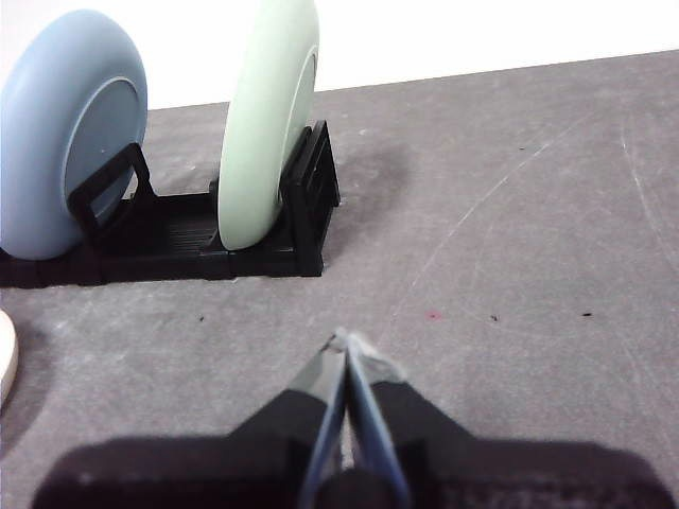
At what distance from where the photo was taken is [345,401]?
0.117 meters

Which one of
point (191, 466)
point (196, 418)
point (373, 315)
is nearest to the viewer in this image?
point (191, 466)

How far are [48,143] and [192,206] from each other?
0.160m

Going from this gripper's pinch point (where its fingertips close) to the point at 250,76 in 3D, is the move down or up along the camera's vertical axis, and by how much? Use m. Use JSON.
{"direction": "up", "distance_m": 0.123}

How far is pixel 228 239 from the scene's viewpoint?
322 millimetres

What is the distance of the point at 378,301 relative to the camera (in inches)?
12.77

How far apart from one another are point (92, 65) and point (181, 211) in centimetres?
16.1

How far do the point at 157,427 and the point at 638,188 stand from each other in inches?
15.49

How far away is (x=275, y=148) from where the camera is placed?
289 millimetres

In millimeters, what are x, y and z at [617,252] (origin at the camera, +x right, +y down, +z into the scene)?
(185, 0, 329)

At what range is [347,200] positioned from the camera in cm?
44.9

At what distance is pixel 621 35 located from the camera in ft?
2.190

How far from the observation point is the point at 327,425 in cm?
9.1

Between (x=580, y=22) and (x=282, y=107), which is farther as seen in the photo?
(x=580, y=22)

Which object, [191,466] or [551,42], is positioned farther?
[551,42]

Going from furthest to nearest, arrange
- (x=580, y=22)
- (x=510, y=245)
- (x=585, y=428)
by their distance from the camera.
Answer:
(x=580, y=22) > (x=510, y=245) > (x=585, y=428)

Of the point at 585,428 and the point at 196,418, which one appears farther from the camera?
the point at 196,418

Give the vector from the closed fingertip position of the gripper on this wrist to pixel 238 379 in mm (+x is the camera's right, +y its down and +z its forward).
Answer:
(-65, 49, 152)

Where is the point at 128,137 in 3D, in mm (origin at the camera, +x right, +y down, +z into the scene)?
(-194, -103, 425)

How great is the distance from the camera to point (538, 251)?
343 millimetres

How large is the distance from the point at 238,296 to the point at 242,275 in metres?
0.024

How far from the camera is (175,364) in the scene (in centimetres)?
30.3

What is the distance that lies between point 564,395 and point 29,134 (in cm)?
34.4

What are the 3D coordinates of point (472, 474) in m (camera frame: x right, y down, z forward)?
(0.014, 0.024, 0.053)

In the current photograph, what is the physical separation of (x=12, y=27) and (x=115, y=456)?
0.963 metres

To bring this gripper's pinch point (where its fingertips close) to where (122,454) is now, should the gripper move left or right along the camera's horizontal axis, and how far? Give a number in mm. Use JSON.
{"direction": "left", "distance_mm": 25}

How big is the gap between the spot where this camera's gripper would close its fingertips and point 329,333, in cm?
17.5
